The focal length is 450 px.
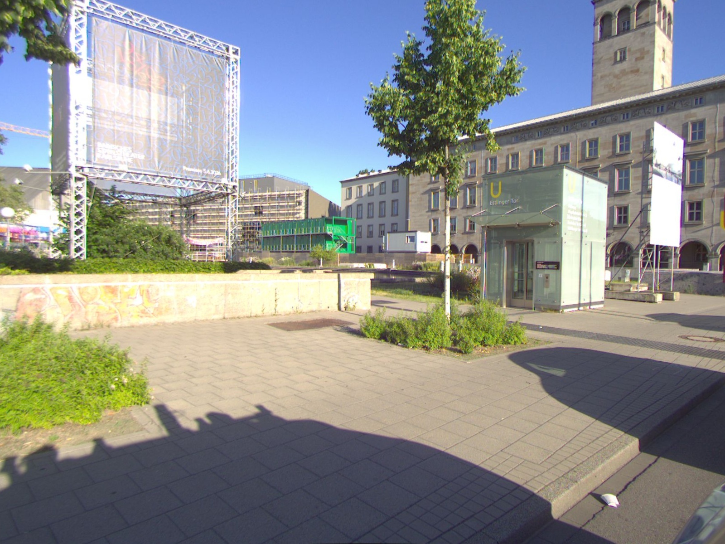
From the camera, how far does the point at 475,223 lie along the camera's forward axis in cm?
2032

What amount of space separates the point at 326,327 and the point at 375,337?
1234 millimetres

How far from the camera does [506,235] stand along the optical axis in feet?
47.9

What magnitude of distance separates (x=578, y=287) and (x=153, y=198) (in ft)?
55.8

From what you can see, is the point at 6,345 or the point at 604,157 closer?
the point at 6,345

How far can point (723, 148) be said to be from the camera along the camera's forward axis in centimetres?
4551

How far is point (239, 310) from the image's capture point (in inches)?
382

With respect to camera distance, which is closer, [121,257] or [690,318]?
[690,318]

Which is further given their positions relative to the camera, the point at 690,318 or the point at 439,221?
the point at 439,221

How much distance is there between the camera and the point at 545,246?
1370cm

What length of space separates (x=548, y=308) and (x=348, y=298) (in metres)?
6.24

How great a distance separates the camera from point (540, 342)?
815 centimetres

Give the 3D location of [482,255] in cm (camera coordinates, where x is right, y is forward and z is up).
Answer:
(408, 1519, 54)

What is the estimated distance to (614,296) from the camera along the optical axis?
18.9 metres

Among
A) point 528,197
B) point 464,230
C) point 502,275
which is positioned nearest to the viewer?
point 528,197

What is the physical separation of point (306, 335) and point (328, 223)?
6981cm

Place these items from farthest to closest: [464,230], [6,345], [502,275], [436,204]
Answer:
[436,204], [464,230], [502,275], [6,345]

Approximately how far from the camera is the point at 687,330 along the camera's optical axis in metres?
9.64

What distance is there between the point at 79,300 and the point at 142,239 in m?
7.73

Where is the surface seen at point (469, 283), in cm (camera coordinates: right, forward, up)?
(474, 1990, -47)

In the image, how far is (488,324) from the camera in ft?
25.0

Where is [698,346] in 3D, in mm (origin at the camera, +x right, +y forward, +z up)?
(5939, 7899, -1256)

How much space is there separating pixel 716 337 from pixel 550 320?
10.5ft
